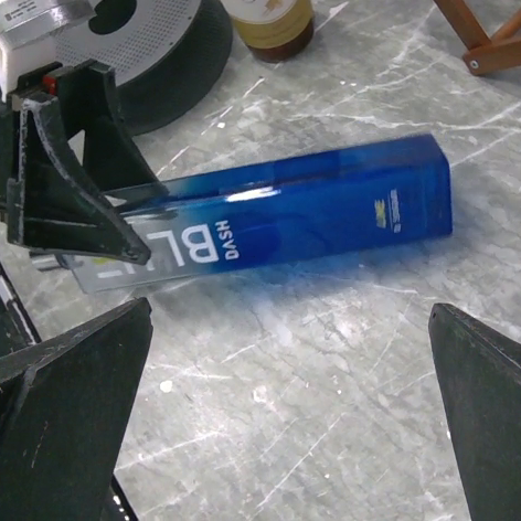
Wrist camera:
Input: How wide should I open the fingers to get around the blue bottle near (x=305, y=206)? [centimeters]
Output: roughly 7 cm
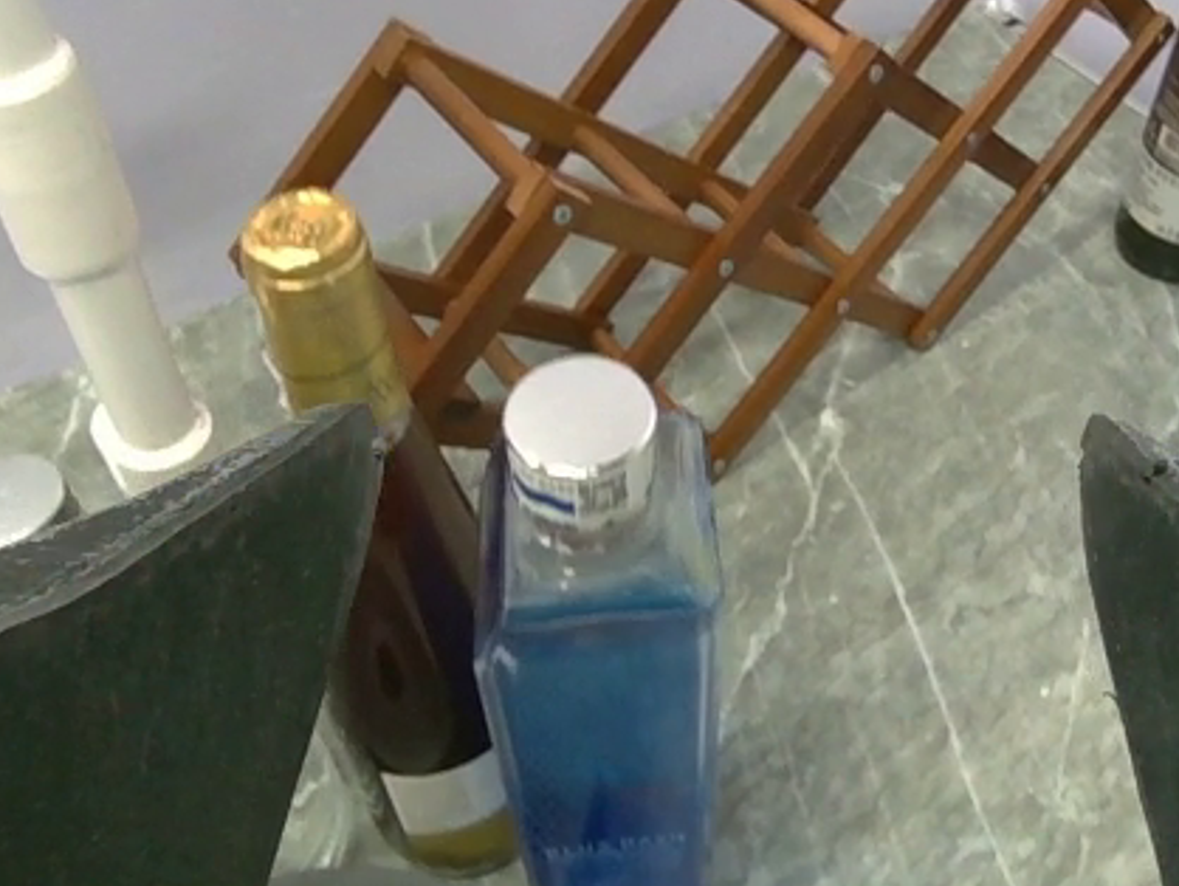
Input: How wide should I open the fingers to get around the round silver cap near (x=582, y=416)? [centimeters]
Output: roughly 3 cm
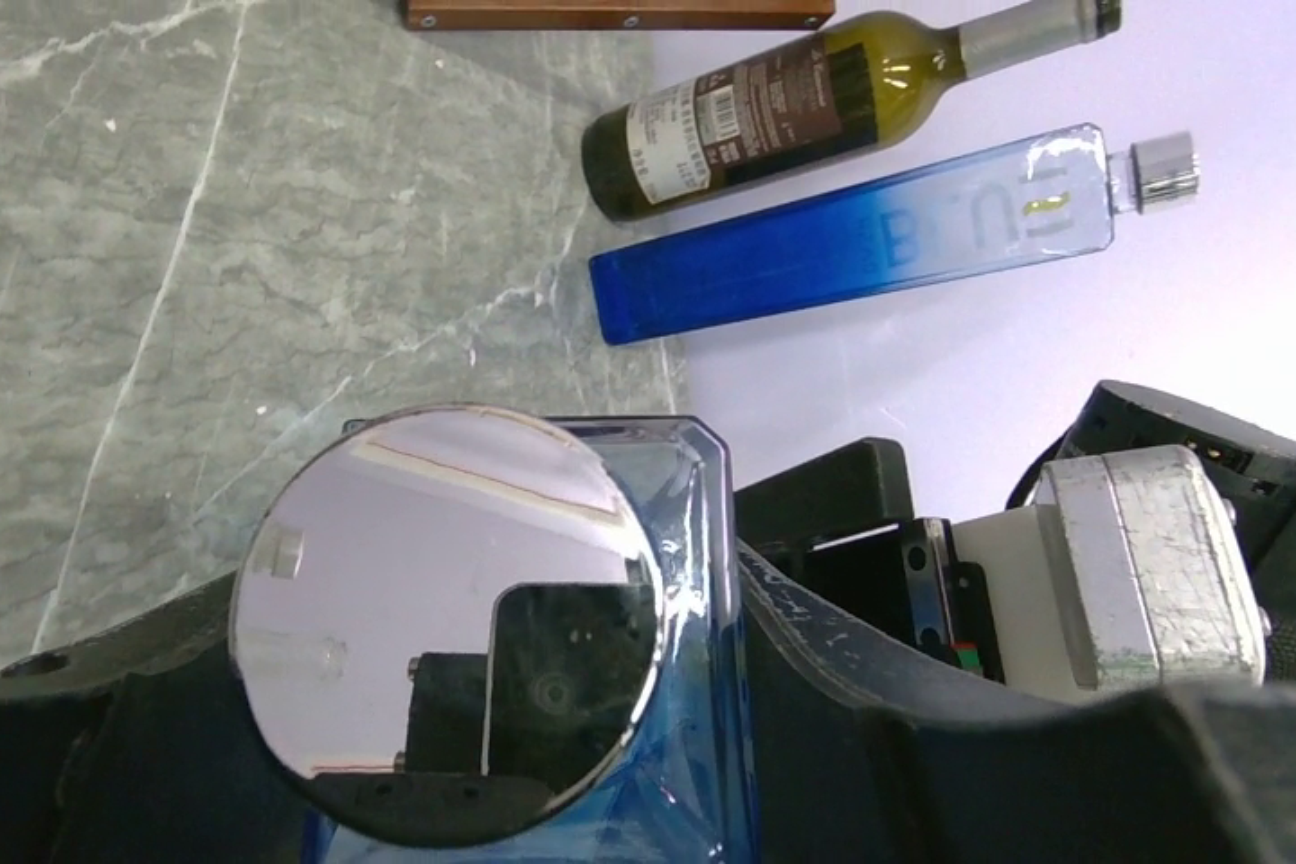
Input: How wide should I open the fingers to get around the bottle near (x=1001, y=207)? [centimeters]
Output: roughly 6 cm
